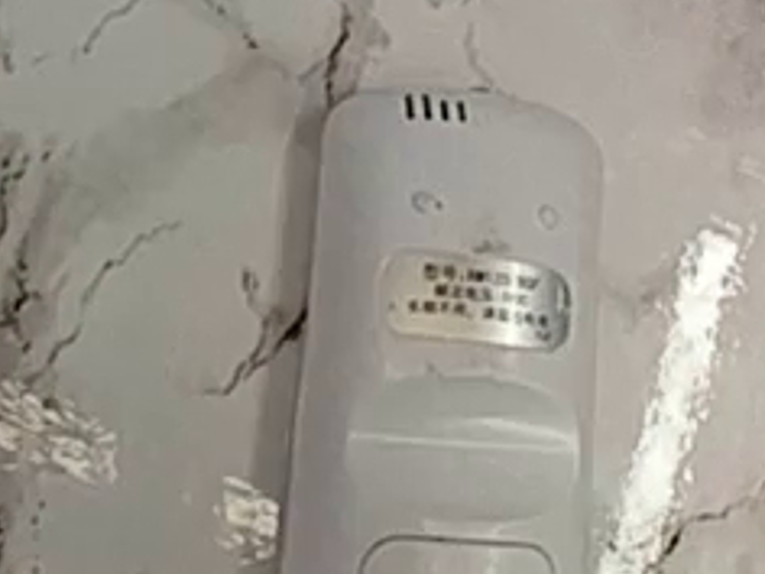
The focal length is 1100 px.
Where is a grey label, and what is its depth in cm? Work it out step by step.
Location: (445, 296)
Opposite edges: (472, 340), (481, 256)
Size in the image = √((481 − 472)² + (340 − 256)²) = 84 px
Physical size ≈ 1.2 cm
Depth = focal length × physical size ÷ size in the image = 1100 × 1.2 ÷ 84 = 15.7 cm
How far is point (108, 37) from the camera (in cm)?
18.0
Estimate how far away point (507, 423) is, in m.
0.146
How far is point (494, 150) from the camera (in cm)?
15.7
